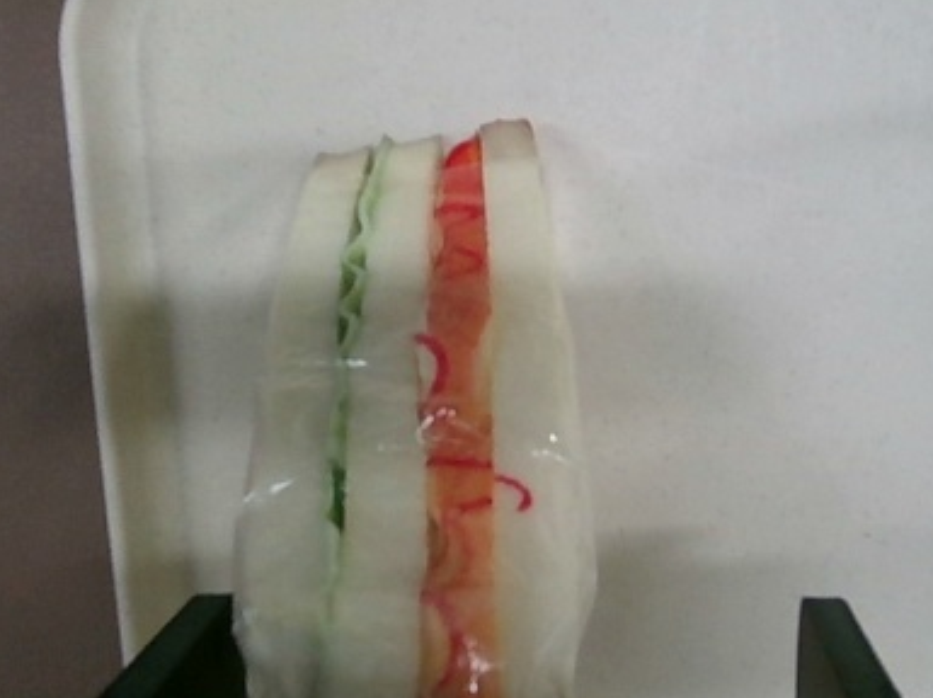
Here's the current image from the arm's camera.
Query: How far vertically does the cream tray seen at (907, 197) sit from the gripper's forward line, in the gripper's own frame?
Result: 69 mm up
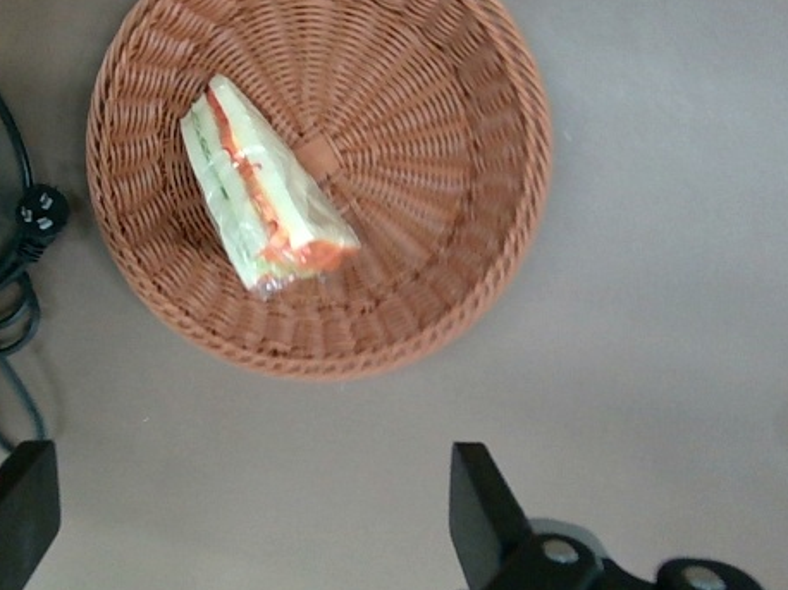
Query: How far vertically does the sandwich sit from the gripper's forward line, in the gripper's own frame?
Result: 45 mm up
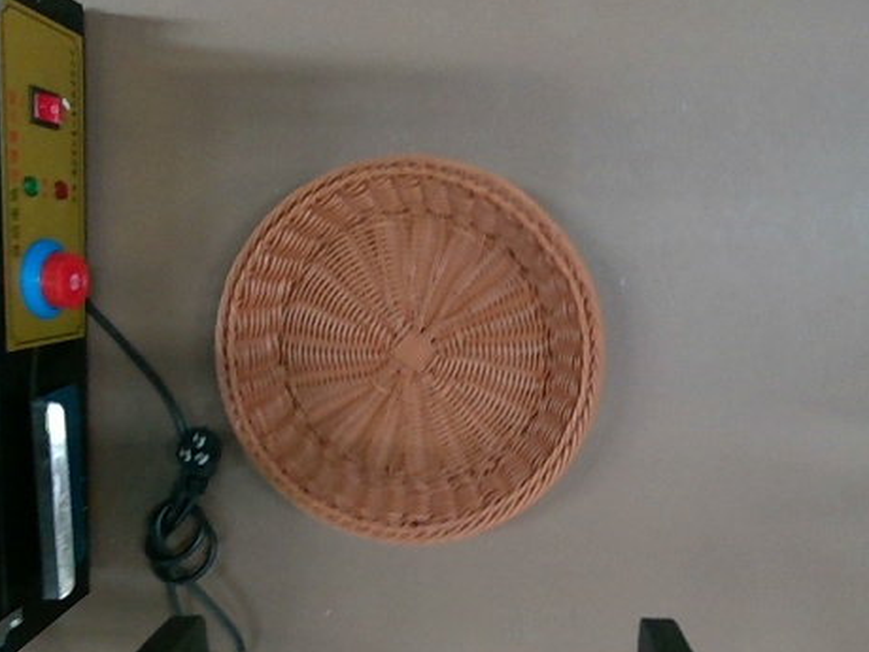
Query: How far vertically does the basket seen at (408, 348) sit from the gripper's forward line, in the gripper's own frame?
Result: 19 mm up
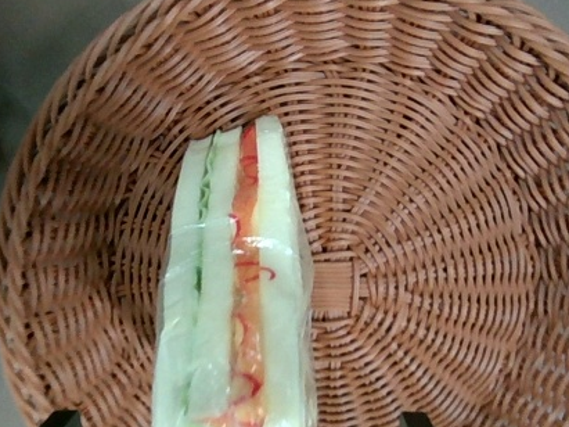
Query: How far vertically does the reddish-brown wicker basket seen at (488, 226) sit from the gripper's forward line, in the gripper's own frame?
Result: 45 mm up
